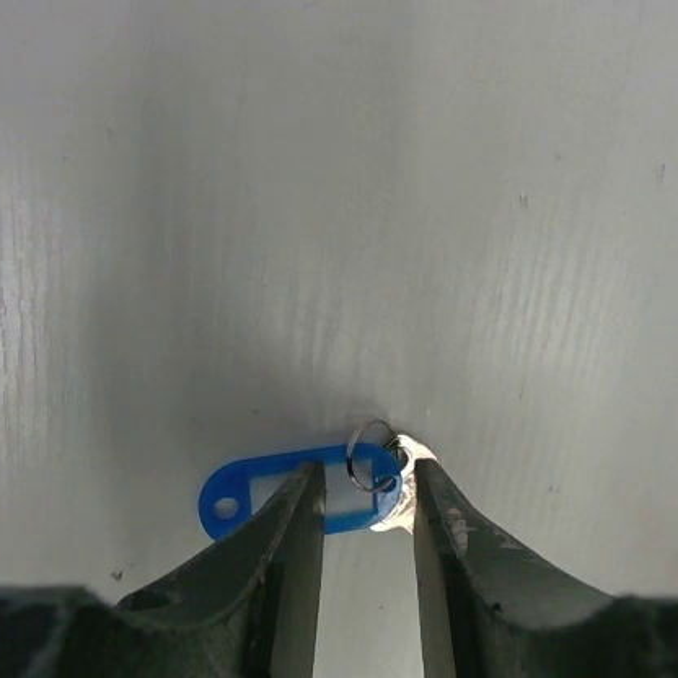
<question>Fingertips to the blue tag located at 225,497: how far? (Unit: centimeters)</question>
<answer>Around 3.2cm to the blue tag located at 225,497.</answer>
